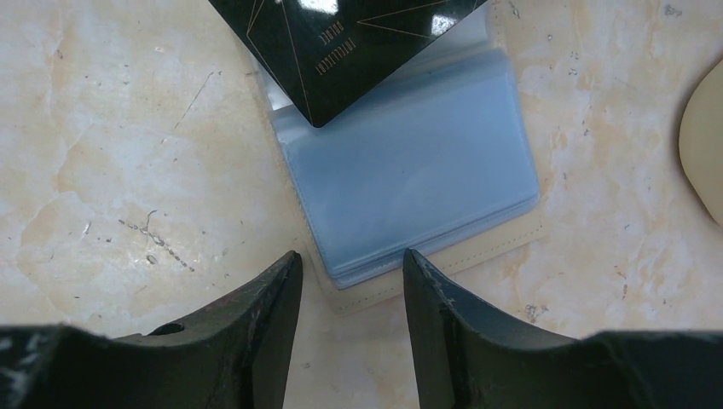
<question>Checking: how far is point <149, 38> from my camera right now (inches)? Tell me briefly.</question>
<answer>The camera sees point <149, 38> at a depth of 5.0 inches.</answer>
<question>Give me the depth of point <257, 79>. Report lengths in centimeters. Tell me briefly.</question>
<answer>Point <257, 79> appears at a camera distance of 13.7 centimeters.</answer>
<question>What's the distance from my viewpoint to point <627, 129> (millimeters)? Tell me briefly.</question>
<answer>The depth of point <627, 129> is 174 millimeters.</answer>
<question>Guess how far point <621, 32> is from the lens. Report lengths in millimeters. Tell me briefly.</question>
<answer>The distance between the lens and point <621, 32> is 165 millimeters.</answer>
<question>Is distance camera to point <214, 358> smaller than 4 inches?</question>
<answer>Yes.</answer>
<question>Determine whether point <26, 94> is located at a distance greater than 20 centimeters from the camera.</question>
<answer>No.</answer>
